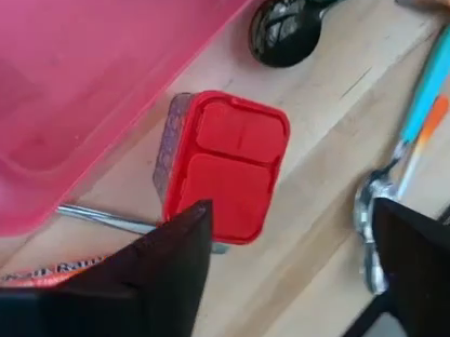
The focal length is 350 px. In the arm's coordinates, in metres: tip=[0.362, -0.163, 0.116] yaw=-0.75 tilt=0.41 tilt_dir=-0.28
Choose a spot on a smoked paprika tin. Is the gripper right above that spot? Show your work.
Smoked paprika tin: pixel (227, 164)
Spot straight below the gripper: (244, 176)
Error right in the picture: about -0.007 m
Error up in the picture: about 0.006 m
Picture right, in the arm's axes = (cos(yaw), sin(yaw)) = (cos(-0.75), sin(-0.75)) = (0.732, -0.682)
Picture up, in the arm's axes = (-sin(yaw), cos(yaw)) = (0.682, 0.732)
Move = error right * picture right + error up * picture up = -0.007 * (0.732, -0.682) + 0.006 * (0.682, 0.732) = (-0.001, 0.009) m
New position = tip + move = (0.362, -0.163) + (-0.001, 0.009) = (0.361, -0.154) m
Distance to move = sqrt((-0.001)^2 + 0.009^2) = 0.009 m
Lined up (within 0.02 m)? 0.009 < 0.02, so yes
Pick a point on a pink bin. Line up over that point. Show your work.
Pink bin: pixel (55, 72)
Spot straight below the gripper: (244, 176)
Error right in the picture: about -0.083 m
Error up in the picture: about 0.048 m
Picture right, in the arm's axes = (cos(yaw), sin(yaw)) = (cos(-0.75), sin(-0.75)) = (0.732, -0.682)
Picture up, in the arm's axes = (-sin(yaw), cos(yaw)) = (0.682, 0.732)
Move = error right * picture right + error up * picture up = -0.083 * (0.732, -0.682) + 0.048 * (0.682, 0.732) = (-0.028, 0.092) m
New position = tip + move = (0.362, -0.163) + (-0.028, 0.092) = (0.334, -0.071) m
Distance to move = sqrt((-0.028)^2 + 0.092^2) = 0.096 m
Lined up to begin with (within 0.02 m)? 0.096 >= 0.02, so no
